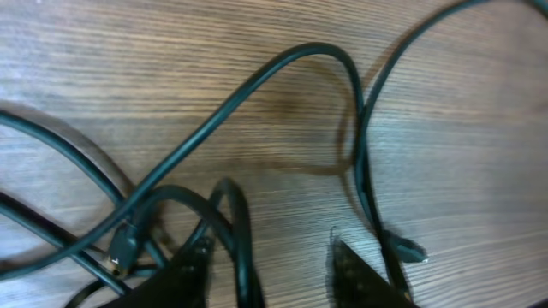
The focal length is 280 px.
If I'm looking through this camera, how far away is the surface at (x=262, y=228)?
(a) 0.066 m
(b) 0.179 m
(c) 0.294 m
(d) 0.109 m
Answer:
b
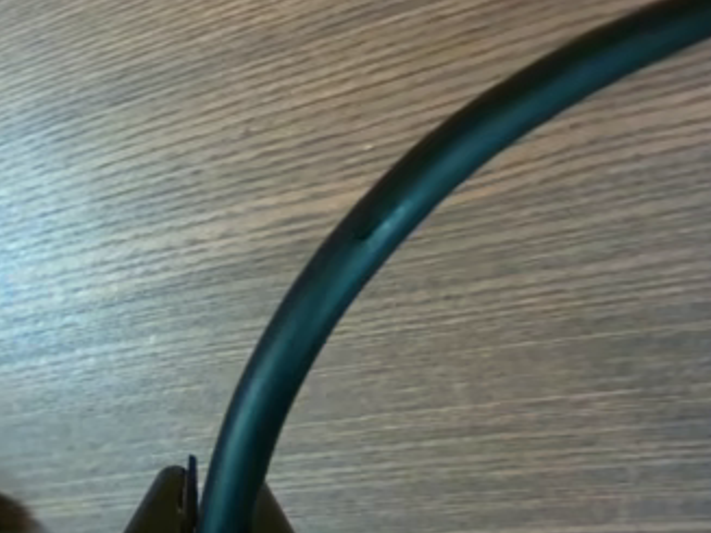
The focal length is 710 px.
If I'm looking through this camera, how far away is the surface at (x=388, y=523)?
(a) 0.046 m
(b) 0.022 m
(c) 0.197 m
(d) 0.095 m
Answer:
c
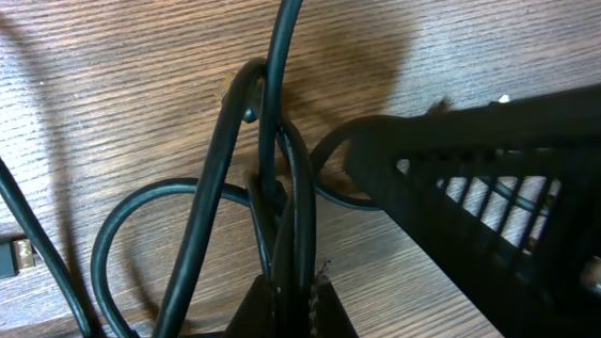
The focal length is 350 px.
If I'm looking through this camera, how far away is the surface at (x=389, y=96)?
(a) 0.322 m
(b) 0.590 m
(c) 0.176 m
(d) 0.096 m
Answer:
c
